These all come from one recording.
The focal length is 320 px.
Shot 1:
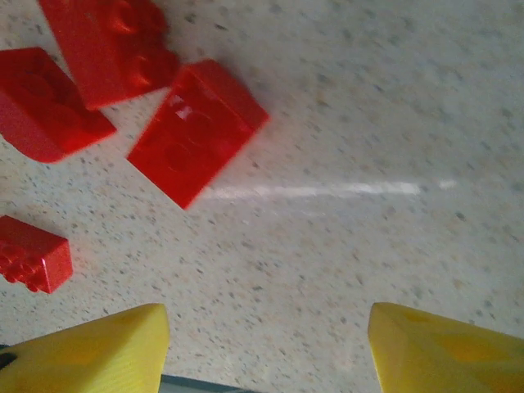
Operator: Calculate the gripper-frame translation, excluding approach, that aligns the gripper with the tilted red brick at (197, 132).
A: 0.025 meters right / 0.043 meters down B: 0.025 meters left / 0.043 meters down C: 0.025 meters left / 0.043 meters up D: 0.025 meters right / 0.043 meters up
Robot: C: 0.025 meters left / 0.043 meters up
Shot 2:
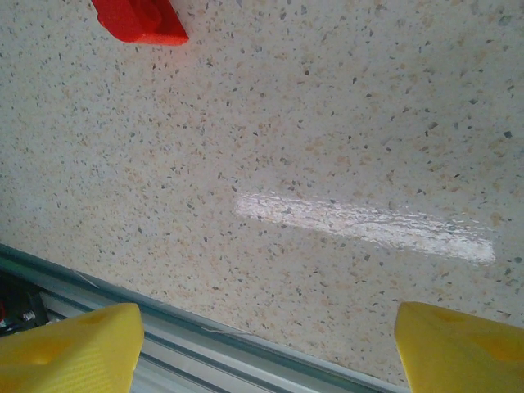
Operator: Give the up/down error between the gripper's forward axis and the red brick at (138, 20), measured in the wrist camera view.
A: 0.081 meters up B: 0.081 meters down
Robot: A: 0.081 meters up
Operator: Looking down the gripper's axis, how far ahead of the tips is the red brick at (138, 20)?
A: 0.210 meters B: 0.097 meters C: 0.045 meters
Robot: B: 0.097 meters
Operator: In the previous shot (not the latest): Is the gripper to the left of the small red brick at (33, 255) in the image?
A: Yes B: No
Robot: B: No
